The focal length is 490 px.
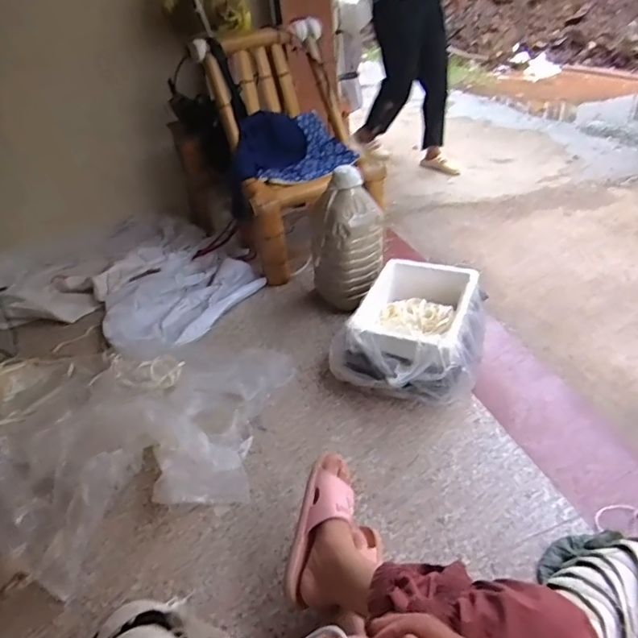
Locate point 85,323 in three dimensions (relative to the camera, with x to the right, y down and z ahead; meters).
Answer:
(-0.727, 0.014, 1.539)

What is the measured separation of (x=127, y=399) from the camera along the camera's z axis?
1160 millimetres

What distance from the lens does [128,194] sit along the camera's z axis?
228.0 centimetres

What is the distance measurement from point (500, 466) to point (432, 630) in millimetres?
702

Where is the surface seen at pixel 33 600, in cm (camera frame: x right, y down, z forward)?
(-50.6, 49.9, 87.4)

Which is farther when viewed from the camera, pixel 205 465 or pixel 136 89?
pixel 136 89

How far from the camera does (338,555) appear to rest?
0.727 m

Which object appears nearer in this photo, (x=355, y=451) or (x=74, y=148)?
(x=355, y=451)

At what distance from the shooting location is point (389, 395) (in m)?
1.159

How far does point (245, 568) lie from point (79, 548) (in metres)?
0.302

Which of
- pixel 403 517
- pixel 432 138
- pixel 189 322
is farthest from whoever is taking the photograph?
pixel 432 138

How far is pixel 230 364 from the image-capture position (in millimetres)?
1321

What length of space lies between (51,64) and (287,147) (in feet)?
3.754

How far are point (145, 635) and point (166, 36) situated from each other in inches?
78.60

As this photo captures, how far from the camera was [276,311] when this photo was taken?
1.522 meters

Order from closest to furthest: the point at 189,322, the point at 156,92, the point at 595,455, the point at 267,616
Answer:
1. the point at 267,616
2. the point at 595,455
3. the point at 189,322
4. the point at 156,92

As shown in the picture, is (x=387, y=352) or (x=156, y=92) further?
(x=156, y=92)

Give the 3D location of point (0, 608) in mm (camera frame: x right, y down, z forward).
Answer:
(-553, 503, 856)

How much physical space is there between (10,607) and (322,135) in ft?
5.372

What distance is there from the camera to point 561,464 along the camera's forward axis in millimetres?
1020

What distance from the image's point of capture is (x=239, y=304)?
5.135ft

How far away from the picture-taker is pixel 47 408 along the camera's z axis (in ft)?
3.983

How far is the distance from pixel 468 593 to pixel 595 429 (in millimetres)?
731
